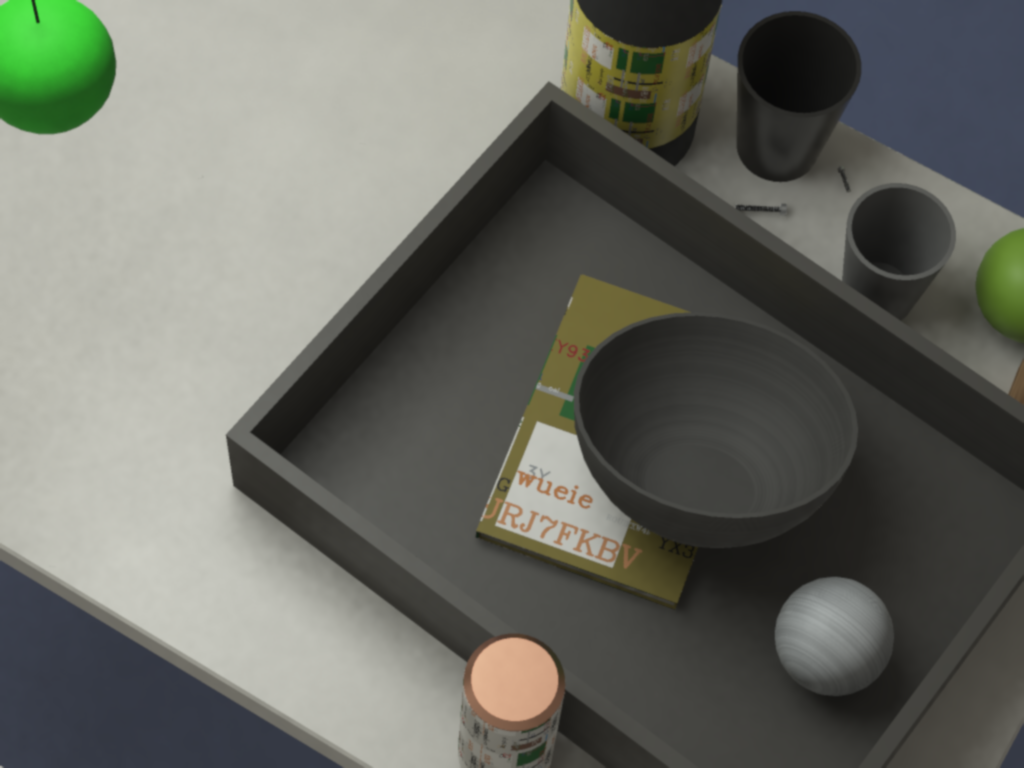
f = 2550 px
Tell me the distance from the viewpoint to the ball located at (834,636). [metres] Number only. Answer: 1.41
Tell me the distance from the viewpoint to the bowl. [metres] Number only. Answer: 1.51
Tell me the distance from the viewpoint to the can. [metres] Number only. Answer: 1.32
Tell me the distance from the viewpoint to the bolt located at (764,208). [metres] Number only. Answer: 1.59
